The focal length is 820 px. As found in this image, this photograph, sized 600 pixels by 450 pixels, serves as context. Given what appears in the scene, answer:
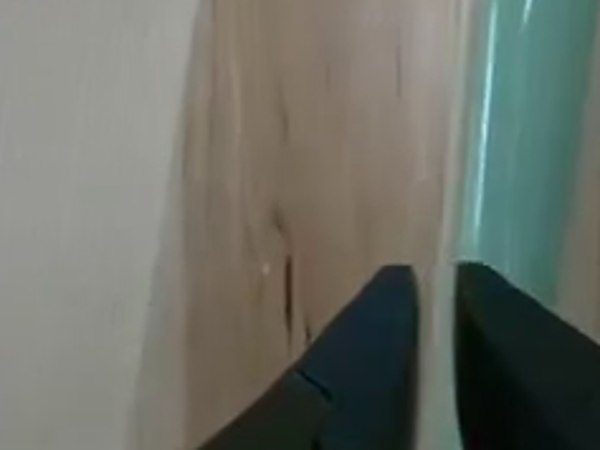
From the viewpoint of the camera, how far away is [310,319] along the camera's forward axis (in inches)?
4.93

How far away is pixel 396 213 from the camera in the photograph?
12.6 cm

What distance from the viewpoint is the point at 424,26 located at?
13.0 cm

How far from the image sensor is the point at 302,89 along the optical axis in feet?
0.425

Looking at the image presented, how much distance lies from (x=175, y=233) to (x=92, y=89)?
0.027 m

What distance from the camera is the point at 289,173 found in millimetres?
128

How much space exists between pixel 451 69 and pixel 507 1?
0.014 metres

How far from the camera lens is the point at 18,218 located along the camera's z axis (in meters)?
0.129

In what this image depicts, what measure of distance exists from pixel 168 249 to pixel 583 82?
7.0 centimetres

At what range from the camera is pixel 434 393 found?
0.122 metres

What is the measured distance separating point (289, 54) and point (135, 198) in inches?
1.30

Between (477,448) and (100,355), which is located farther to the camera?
(100,355)

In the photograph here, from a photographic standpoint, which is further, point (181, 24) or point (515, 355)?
point (181, 24)

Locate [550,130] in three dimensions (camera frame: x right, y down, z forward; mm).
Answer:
(40, -15, 126)

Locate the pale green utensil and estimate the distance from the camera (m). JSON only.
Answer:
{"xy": [527, 79], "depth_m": 0.127}

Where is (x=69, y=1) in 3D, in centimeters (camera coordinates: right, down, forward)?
(-3.7, -3.6, 13.2)

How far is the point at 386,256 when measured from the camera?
0.125m
